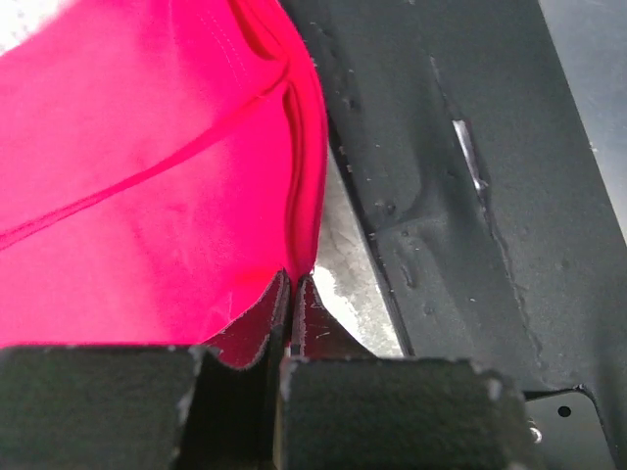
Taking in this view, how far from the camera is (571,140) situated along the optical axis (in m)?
0.191

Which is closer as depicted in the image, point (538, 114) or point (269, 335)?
point (269, 335)

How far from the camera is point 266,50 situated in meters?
0.202

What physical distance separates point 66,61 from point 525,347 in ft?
1.075

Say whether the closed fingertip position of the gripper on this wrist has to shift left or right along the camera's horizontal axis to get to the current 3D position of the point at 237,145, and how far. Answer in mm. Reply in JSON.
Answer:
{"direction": "left", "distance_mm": 38}

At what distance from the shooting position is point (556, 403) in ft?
0.661

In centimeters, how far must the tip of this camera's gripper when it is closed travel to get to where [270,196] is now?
8.4

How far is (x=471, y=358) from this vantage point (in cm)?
21.3

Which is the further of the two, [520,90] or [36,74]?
[36,74]

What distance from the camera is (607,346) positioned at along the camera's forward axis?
197mm

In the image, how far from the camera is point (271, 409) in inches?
2.37

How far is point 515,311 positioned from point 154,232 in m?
0.220

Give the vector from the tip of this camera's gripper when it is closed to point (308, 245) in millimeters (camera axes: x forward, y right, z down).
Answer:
(22, 4, -14)

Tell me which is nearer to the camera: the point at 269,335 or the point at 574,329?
the point at 269,335

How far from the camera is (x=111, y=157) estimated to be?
24.6cm

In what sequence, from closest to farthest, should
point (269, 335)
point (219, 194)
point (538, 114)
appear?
point (269, 335) < point (538, 114) < point (219, 194)

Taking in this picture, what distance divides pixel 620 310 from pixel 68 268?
332mm

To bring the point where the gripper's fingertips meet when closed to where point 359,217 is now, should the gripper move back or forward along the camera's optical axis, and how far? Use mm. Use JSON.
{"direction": "forward", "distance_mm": 70}

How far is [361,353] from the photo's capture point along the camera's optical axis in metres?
0.080

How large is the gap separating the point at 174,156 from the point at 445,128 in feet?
0.525

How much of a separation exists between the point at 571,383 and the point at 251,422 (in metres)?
0.213

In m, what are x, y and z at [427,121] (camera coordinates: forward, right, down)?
(0.204, 0.062, -0.062)

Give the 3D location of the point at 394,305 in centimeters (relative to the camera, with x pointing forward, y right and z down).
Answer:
(22.1, 4.7, 3.9)

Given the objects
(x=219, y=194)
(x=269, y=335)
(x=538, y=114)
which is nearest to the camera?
(x=269, y=335)

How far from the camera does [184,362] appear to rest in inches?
1.35

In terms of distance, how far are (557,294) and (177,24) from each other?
26.2cm

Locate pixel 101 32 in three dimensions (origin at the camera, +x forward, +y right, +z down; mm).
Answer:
(237, -132, -128)
